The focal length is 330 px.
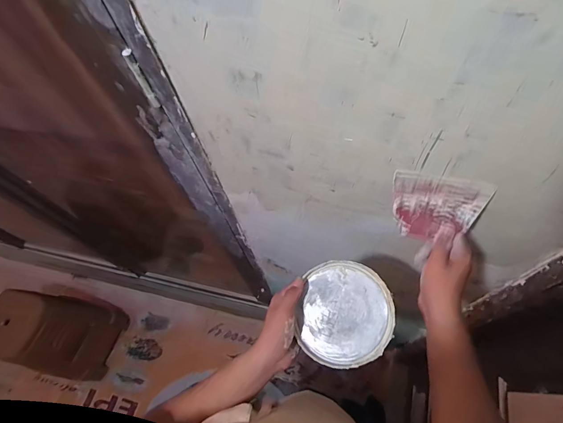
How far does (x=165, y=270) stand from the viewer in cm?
214.0

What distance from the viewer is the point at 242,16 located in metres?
0.310

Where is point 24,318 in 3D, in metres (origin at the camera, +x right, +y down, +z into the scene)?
(-1.051, 0.439, 1.394)

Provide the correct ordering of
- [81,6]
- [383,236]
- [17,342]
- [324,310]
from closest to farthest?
[81,6] < [324,310] < [383,236] < [17,342]

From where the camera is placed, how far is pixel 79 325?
1.597 m

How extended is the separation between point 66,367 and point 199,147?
151.3 centimetres

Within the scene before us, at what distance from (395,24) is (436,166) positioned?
19.8 centimetres

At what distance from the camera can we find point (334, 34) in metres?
0.300

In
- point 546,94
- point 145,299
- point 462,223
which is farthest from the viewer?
point 145,299

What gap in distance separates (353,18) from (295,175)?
0.261 m

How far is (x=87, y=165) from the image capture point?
1668 mm

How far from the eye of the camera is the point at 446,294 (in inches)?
17.91

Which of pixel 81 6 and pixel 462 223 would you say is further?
pixel 462 223

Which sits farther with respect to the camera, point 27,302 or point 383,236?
point 27,302

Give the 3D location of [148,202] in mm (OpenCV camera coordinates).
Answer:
(-758, -52, 1931)

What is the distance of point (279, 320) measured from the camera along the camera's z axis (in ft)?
1.564

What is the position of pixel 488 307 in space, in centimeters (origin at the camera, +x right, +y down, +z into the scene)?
(46.3, 21.4, 72.0)

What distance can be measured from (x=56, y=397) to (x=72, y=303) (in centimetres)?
55.1

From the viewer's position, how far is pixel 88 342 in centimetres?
160.1

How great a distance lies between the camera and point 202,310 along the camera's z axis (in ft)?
6.261

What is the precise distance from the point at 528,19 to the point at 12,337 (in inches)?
71.86

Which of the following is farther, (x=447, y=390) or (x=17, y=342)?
(x=17, y=342)

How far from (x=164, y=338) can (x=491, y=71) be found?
197.9cm
